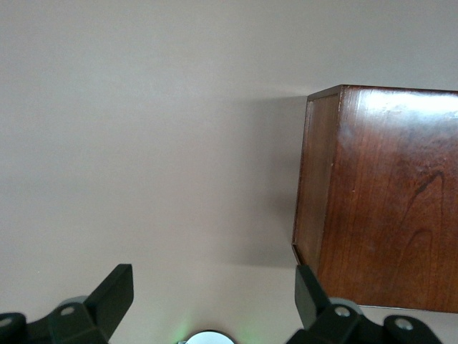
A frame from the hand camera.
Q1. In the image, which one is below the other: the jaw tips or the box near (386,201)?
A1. the jaw tips

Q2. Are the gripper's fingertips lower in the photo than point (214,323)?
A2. no

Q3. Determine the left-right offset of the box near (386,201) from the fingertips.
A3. right by 9.6 inches

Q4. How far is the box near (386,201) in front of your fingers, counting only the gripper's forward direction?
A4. 9.9 inches

